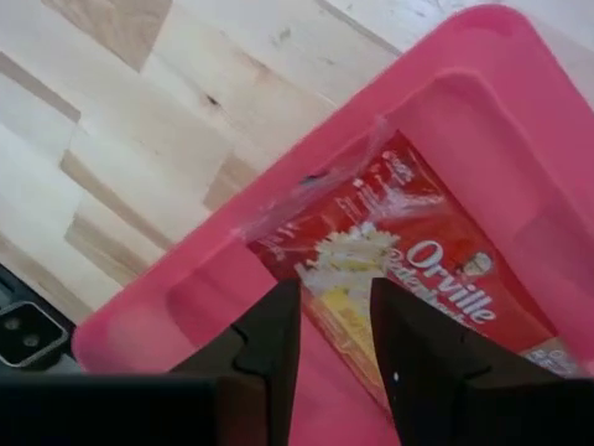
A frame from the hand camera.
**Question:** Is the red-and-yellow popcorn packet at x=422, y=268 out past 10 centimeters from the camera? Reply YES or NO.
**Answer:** YES

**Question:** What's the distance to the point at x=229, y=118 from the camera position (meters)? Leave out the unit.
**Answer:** 0.237

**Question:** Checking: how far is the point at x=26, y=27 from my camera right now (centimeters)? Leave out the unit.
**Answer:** 25.9

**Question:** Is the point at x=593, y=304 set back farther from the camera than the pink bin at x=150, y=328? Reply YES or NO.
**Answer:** NO

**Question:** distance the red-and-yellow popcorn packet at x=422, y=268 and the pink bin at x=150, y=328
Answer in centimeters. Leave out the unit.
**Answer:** 19.4

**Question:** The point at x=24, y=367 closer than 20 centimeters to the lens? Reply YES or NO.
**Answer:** NO

